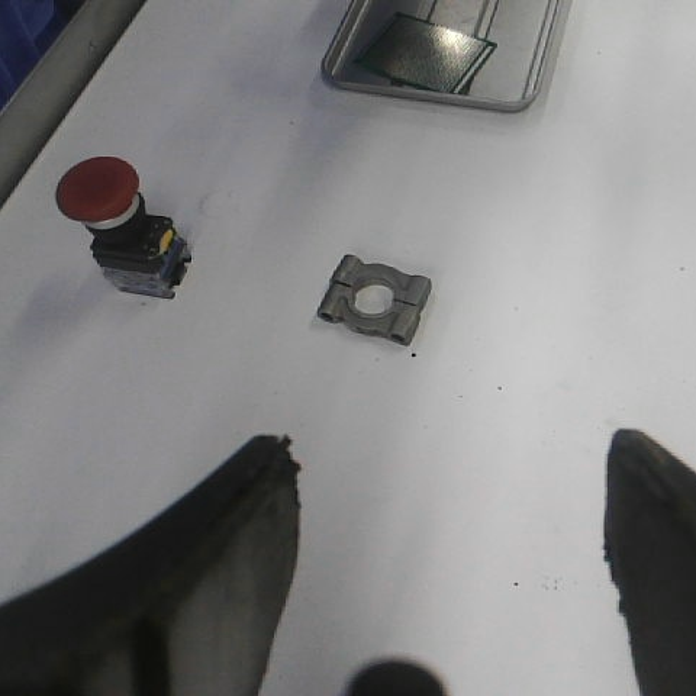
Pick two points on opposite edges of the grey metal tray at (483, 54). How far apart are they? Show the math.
True size ≈ 15.2 cm
Opposite edges: (326, 55), (553, 55)
Size in the image = 553 - 326 = 227 px
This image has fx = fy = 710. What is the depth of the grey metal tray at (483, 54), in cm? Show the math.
Distance from the camera = focal length * true size / size in the image = 710 * 15.2 / 227 = 47.5 cm
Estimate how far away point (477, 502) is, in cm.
32.9
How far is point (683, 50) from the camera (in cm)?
47.9
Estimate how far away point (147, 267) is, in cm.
37.0
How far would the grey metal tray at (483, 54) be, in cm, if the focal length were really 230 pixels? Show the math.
Distance from the camera = focal length * true size / size in the image = 230 * 15.2 / 227 = 15.4 cm
